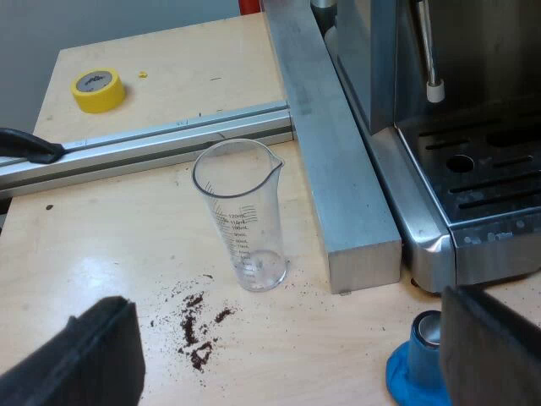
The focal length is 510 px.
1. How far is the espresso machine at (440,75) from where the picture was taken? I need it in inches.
15.2 in
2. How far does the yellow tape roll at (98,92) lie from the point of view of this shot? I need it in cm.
56.2 cm
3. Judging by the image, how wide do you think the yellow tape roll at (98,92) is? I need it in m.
0.052 m
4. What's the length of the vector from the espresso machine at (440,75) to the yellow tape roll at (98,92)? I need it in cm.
36.4 cm
